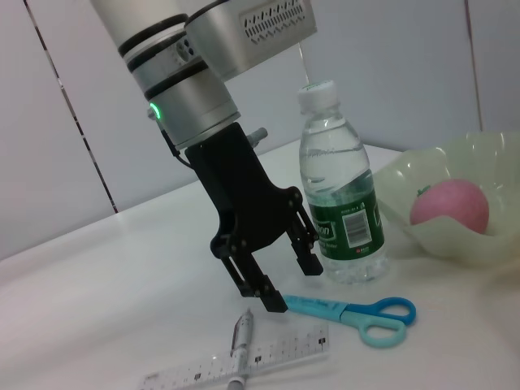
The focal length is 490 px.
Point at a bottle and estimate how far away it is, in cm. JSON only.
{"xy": [335, 166], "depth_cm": 39.3}
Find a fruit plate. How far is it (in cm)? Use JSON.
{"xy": [484, 158], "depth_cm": 52.7}
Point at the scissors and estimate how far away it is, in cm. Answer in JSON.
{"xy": [361, 317], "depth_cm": 39.3}
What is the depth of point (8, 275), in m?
0.697
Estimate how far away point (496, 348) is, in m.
0.333
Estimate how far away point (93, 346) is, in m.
0.470
